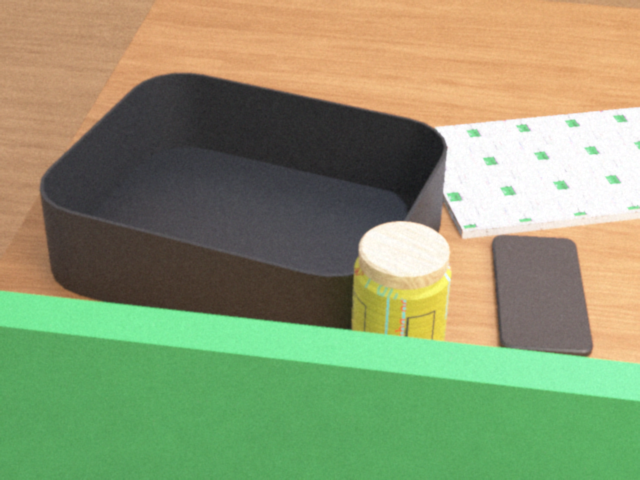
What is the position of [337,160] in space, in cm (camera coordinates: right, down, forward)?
(1.6, -7.4, 114.5)

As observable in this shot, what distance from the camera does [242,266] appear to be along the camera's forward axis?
0.931 metres

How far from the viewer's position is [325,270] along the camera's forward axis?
3.429ft

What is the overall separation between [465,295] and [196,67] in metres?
0.460

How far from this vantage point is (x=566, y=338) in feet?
3.189

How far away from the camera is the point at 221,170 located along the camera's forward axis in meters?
1.166

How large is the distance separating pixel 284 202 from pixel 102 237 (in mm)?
211

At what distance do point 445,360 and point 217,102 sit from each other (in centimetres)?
74.3

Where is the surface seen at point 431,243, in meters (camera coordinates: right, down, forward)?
(0.077, 0.002, 0.853)

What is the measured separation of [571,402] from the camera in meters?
0.440

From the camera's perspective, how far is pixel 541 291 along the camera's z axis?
101.9 cm

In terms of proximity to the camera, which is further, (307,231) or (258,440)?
(307,231)

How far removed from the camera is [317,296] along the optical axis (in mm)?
922

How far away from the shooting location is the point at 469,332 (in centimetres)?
98.9

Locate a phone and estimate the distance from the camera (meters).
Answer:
(540,295), 1.015 meters

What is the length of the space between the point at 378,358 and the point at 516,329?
54.7cm

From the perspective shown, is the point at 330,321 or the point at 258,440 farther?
the point at 330,321

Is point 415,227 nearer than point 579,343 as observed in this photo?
Yes
